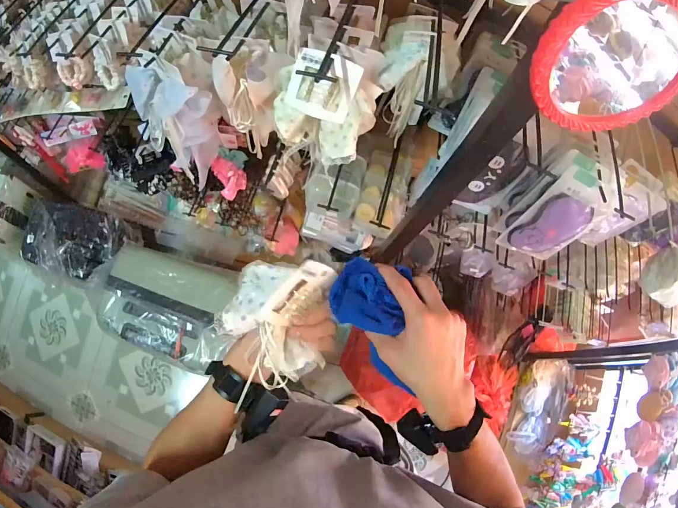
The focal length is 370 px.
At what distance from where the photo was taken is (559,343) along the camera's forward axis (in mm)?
1175

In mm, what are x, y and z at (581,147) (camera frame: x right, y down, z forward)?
(345, -148, 411)

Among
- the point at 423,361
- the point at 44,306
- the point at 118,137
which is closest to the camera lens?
the point at 423,361

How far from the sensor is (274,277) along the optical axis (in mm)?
368

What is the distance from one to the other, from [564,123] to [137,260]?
905 millimetres

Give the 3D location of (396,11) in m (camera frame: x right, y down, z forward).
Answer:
(0.100, -0.366, 0.460)

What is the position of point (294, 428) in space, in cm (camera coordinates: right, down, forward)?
(-5.7, 24.7, 47.2)

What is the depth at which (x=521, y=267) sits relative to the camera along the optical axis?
2.351ft

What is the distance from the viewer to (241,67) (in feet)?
1.312

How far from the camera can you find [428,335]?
36.1cm

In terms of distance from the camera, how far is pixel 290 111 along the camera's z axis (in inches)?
16.94

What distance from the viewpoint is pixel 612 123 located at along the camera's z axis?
26.6 cm

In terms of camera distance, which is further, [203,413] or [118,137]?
[118,137]

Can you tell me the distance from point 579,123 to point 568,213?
24.1 cm

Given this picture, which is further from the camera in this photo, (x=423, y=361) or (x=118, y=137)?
(x=118, y=137)

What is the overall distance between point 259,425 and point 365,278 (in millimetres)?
218

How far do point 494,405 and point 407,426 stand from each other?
104.0 centimetres

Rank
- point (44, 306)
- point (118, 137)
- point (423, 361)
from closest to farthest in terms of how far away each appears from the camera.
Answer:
point (423, 361) → point (118, 137) → point (44, 306)

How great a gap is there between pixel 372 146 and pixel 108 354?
1.294 meters

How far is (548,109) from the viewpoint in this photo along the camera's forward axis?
0.251m

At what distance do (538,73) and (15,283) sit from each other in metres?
1.949

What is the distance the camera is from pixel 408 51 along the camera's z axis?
0.432 metres
